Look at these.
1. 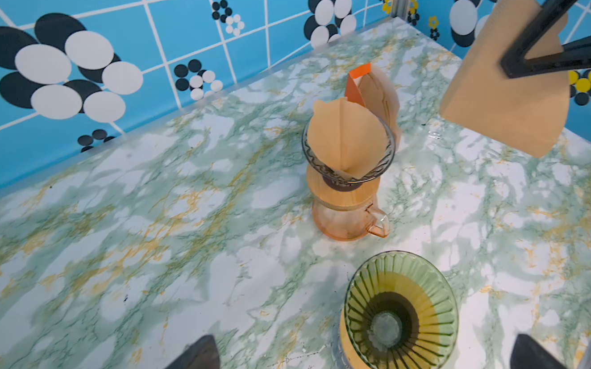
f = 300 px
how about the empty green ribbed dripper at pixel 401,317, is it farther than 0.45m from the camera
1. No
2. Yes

1

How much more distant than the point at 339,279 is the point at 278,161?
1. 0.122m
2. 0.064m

1

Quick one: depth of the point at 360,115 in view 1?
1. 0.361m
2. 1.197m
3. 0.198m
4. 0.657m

1

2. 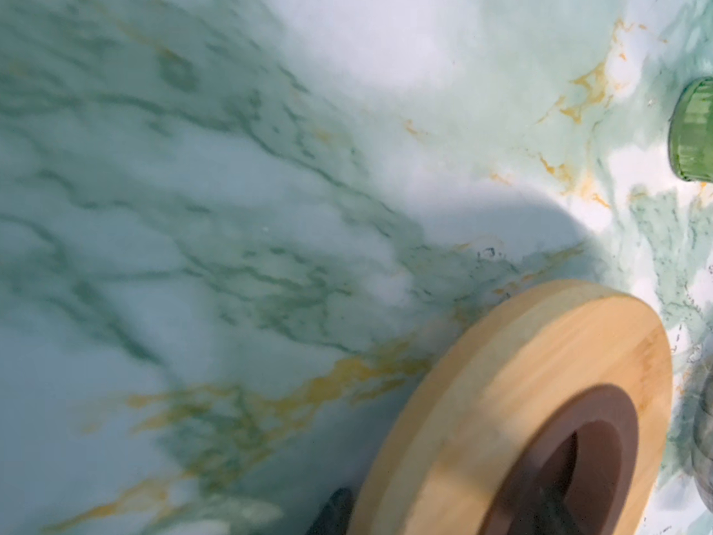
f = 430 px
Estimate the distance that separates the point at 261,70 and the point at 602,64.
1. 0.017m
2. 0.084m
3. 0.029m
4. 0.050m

2

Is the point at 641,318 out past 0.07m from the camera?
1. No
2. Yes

2

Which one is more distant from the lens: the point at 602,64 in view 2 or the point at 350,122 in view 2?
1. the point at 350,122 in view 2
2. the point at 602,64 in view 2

2

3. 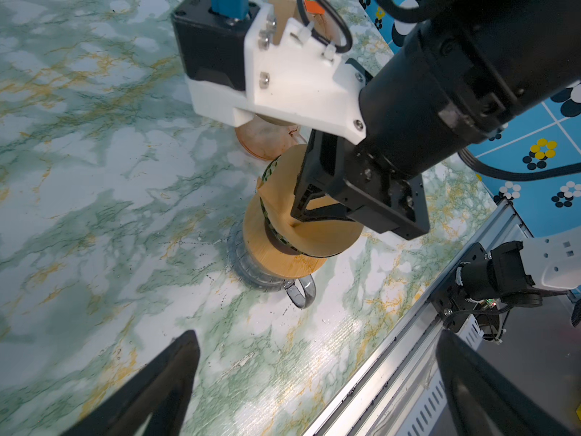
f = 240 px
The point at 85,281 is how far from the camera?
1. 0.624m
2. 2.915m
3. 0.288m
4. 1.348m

3

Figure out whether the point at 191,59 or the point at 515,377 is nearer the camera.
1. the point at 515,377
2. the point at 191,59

2

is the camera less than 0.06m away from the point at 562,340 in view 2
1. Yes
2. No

2

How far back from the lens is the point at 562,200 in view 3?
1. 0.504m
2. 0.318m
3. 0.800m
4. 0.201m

1

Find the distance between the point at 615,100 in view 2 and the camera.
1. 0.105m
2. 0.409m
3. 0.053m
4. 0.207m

1

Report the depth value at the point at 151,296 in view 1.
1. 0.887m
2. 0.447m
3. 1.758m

2

